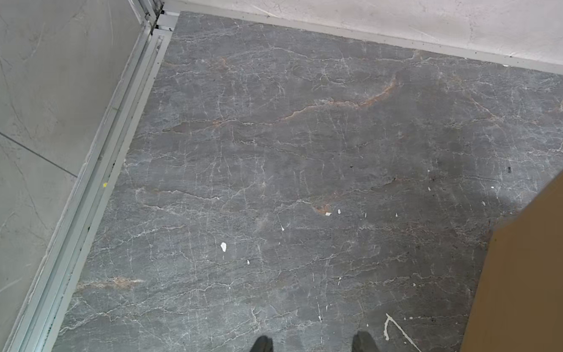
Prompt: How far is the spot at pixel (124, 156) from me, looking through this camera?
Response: Close to 38.8 cm.

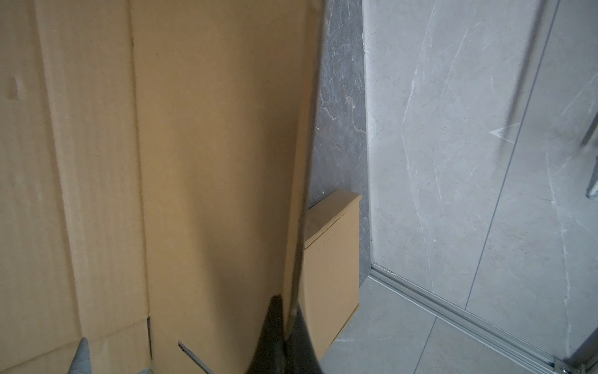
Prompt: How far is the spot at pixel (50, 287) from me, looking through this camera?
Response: Close to 16.1 cm.

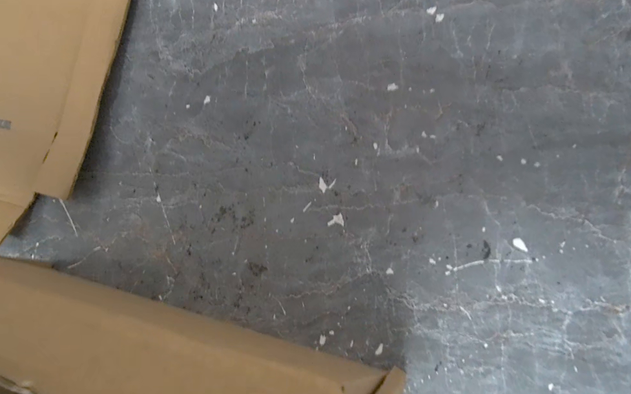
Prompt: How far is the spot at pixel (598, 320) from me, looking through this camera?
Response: Close to 23.4 cm.

